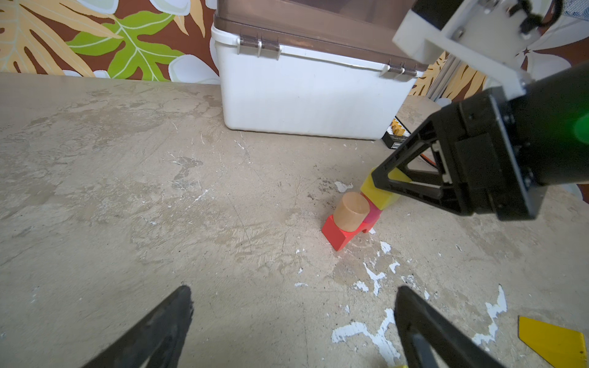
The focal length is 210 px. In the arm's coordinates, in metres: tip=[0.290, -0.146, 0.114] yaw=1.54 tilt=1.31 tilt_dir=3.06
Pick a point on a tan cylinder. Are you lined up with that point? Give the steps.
Tan cylinder: pixel (350, 212)
Where the gripper would land if it went straight down: (265, 355)
Gap right in the image ≈ 0.068 m
Gap up in the image ≈ 0.095 m
Image right, in the arm's axes = (cos(yaw), sin(yaw)) = (cos(1.54), sin(1.54)) = (0.031, 1.000)
Image up, in the arm's axes = (-sin(yaw), cos(yaw)) = (-1.000, 0.031)
Move = gap right × image right + gap up × image up = 0.068 × (0.031, 1.000) + 0.095 × (-1.000, 0.031) = (-0.093, 0.071) m
Target = tip + move = (0.290, -0.146) + (-0.093, 0.071) = (0.197, -0.075) m
Distance to move = √((-0.093)² + 0.071²) = 0.117 m
Lined up (within 0.02 m)? 0.117 ≥ 0.02, so no
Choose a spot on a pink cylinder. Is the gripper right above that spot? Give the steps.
Pink cylinder: pixel (373, 214)
Where the gripper would land if it went straight down: (265, 355)
Gap right in the image ≈ 0.103 m
Gap up in the image ≈ 0.109 m
Image right, in the arm's axes = (cos(yaw), sin(yaw)) = (cos(1.54), sin(1.54)) = (0.031, 1.000)
Image up, in the arm's axes = (-sin(yaw), cos(yaw)) = (-1.000, 0.031)
Move = gap right × image right + gap up × image up = 0.103 × (0.031, 1.000) + 0.109 × (-1.000, 0.031) = (-0.106, 0.106) m
Target = tip + move = (0.290, -0.146) + (-0.106, 0.106) = (0.184, -0.040) m
Distance to move = √((-0.106)² + 0.106²) = 0.150 m
Lined up (within 0.02 m)? 0.150 ≥ 0.02, so no
